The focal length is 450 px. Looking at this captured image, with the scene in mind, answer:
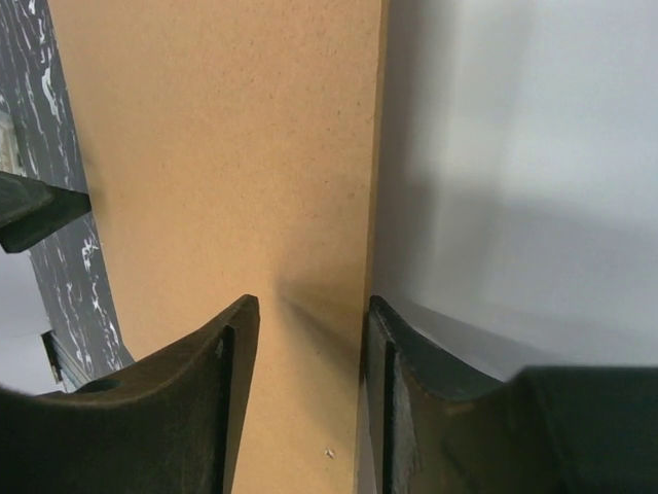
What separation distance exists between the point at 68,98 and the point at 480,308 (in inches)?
13.05

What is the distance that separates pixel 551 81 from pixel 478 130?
22 millimetres

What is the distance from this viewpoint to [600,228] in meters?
0.109

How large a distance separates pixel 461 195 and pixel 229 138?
91mm

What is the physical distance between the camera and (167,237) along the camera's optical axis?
0.819ft

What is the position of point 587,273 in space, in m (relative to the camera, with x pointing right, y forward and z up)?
(0.067, 0.114, -0.007)

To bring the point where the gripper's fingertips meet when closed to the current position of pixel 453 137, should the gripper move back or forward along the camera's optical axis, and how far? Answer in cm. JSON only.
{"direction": "back", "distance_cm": 2.0}

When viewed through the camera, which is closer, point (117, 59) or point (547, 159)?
point (547, 159)

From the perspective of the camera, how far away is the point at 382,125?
5.67 inches

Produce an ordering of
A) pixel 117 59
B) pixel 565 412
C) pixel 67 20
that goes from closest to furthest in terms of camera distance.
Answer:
pixel 565 412 → pixel 117 59 → pixel 67 20

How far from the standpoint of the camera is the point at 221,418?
9.4 centimetres

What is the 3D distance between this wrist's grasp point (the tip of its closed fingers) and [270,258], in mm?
32

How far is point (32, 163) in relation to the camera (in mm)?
451

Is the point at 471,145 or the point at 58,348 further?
the point at 58,348

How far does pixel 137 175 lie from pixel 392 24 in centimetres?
18.3

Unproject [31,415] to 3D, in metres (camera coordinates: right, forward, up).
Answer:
(-0.026, 0.039, -0.015)

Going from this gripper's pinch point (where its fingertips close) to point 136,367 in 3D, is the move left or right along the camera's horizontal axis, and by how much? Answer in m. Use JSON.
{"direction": "left", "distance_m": 0.029}

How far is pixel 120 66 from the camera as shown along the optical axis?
0.764ft

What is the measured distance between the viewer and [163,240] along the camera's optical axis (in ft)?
0.836

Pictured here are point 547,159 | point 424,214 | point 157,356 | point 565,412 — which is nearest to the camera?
point 565,412

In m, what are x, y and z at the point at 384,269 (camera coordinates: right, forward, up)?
(0.020, 0.163, -0.008)

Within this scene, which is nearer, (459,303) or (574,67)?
(574,67)

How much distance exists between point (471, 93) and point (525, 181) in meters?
0.028

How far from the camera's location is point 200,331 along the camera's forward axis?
107 mm

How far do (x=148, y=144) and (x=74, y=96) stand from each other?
11.9 cm

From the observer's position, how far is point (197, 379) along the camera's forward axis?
0.082 metres

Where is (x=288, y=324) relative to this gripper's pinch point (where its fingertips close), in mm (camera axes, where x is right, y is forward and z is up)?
(-9, 27, -11)
